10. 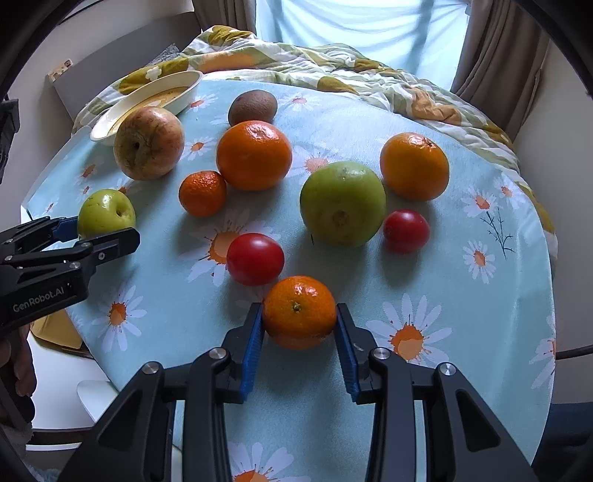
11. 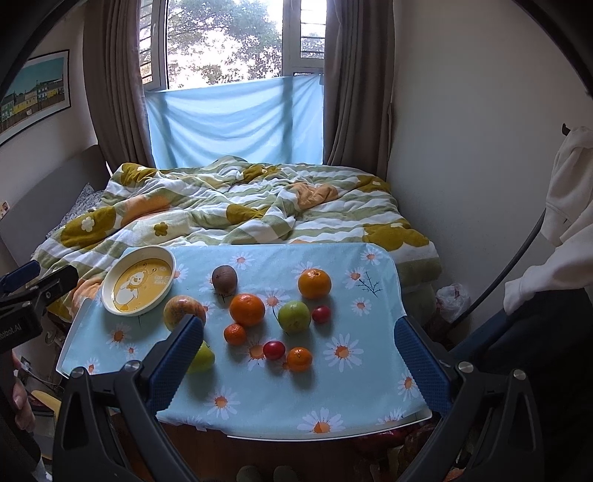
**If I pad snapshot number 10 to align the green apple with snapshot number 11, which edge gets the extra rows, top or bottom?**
top

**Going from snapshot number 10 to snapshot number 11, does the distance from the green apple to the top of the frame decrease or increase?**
increase

